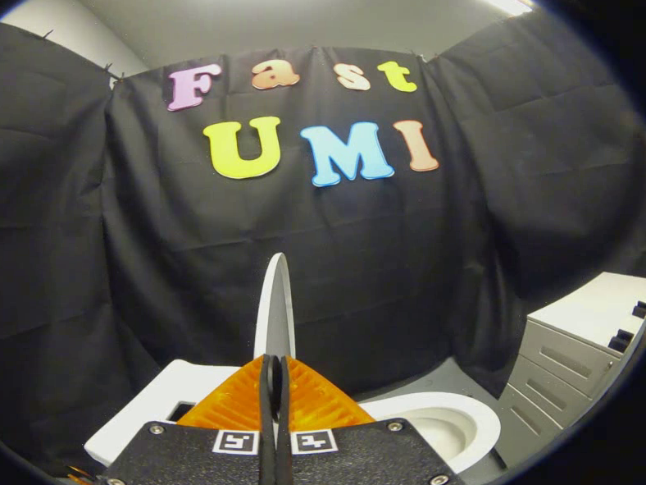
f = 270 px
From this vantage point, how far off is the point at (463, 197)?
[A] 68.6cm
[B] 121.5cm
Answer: B
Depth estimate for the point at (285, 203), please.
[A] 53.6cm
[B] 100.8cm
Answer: B
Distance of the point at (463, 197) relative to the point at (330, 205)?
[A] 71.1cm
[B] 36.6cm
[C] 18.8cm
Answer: A
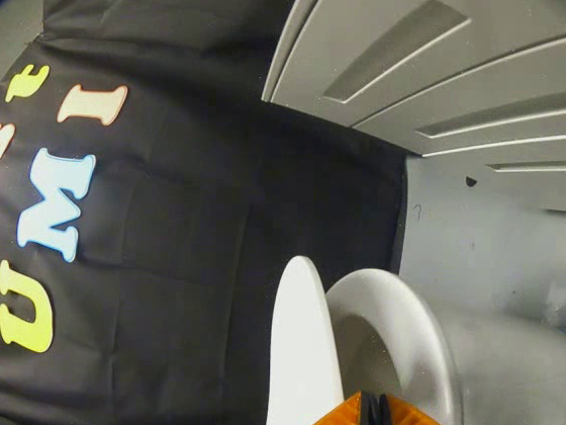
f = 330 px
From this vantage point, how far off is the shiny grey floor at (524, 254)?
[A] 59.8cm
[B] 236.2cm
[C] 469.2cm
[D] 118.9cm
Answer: A
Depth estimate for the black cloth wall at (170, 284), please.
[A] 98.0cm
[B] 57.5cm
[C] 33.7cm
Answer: A
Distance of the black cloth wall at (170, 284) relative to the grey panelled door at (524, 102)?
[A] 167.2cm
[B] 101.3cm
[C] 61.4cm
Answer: B
